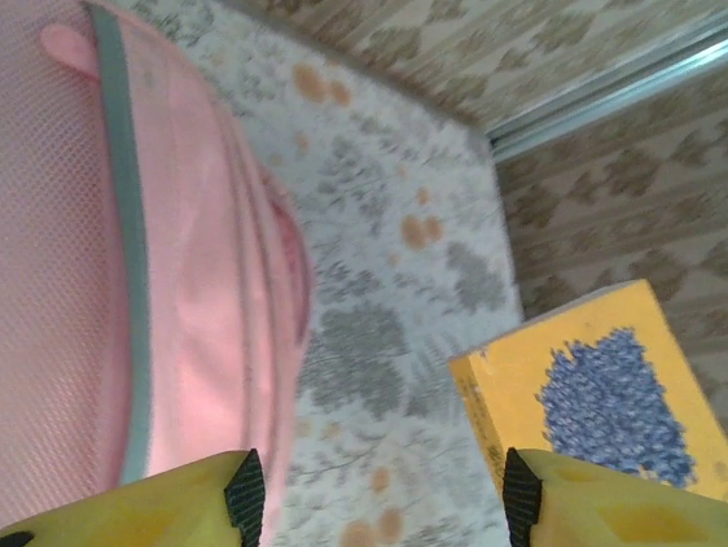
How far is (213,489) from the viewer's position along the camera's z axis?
7.4cm

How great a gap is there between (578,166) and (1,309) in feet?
2.33

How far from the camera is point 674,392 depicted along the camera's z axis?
0.844 ft

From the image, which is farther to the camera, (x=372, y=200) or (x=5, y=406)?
(x=372, y=200)

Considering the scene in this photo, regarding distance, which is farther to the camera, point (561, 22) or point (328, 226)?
point (561, 22)

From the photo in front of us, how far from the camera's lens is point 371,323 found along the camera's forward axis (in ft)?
1.51

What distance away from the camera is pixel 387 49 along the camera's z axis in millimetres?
568

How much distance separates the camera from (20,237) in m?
0.18

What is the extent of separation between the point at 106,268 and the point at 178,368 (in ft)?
0.15

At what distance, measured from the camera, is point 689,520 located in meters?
0.06

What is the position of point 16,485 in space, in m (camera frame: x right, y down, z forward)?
(-0.107, 0.065, 0.154)

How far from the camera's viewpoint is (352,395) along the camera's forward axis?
1.382 feet

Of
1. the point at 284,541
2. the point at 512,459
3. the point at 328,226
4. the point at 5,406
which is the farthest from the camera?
the point at 328,226

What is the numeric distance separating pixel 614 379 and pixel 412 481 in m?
0.26

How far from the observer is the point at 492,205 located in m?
0.70

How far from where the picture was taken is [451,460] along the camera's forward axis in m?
0.49

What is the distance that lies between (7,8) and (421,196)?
1.400 ft

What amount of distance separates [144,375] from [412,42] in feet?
1.64

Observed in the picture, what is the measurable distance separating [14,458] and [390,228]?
15.66 inches

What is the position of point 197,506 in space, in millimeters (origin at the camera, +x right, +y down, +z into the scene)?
(-23, 33, 70)

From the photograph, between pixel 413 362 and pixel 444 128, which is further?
pixel 444 128

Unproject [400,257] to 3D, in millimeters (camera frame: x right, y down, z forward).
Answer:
(38, -16, 516)

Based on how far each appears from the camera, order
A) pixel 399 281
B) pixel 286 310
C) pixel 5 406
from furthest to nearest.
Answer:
pixel 399 281 > pixel 286 310 > pixel 5 406
